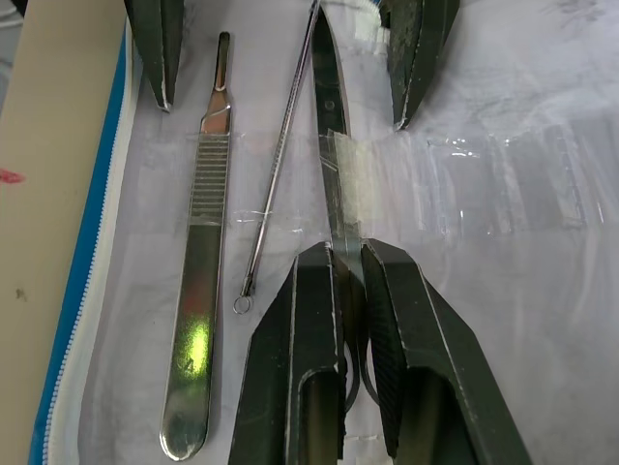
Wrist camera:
Distance from camera to the scissors near <328, 115>: does it exceed 20 cm? True or false?

false

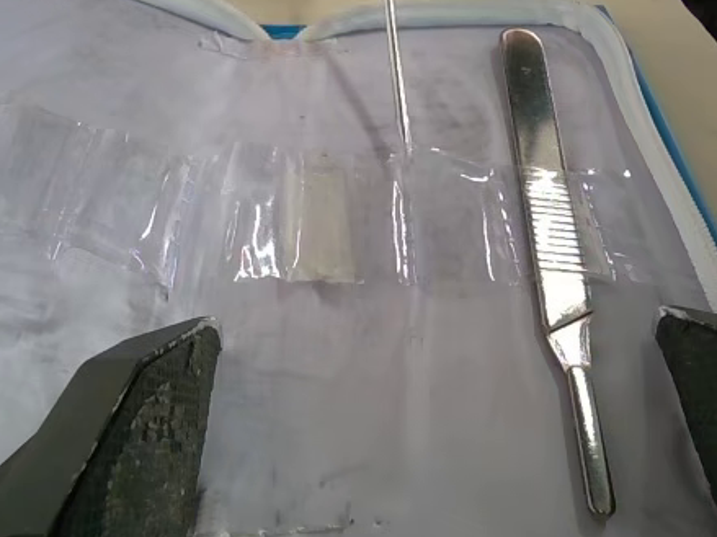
Distance from camera to the spot at pixel <706, 477>: does it exceed 20 cm? True or false?

false

